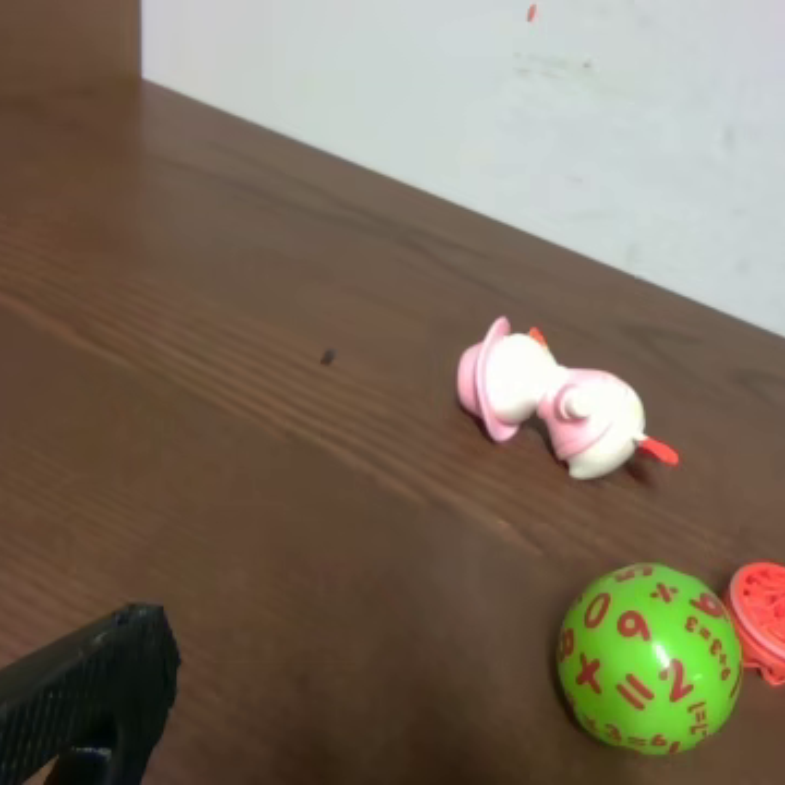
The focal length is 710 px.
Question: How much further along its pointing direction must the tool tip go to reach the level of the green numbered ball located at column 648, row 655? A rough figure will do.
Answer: 100mm.

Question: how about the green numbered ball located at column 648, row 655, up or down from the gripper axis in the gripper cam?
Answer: Down.

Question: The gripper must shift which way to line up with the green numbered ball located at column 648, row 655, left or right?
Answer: Right.

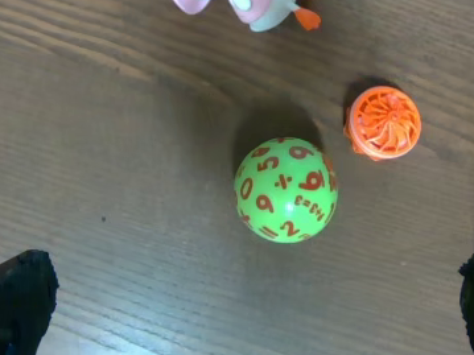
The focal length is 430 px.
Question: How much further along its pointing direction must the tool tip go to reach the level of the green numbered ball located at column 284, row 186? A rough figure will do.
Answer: 134mm.

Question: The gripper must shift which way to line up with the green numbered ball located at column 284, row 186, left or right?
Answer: Right.

